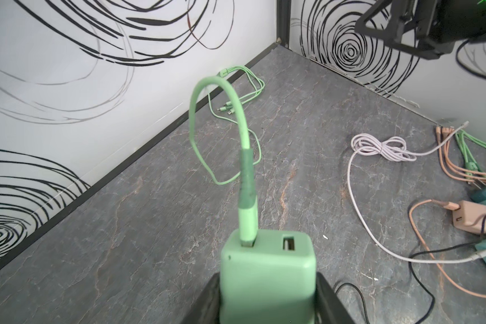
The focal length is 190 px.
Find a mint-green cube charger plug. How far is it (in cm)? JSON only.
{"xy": [268, 273], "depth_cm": 7.5}
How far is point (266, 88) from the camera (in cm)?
47.6
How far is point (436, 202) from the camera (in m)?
0.321
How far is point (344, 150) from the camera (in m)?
0.387
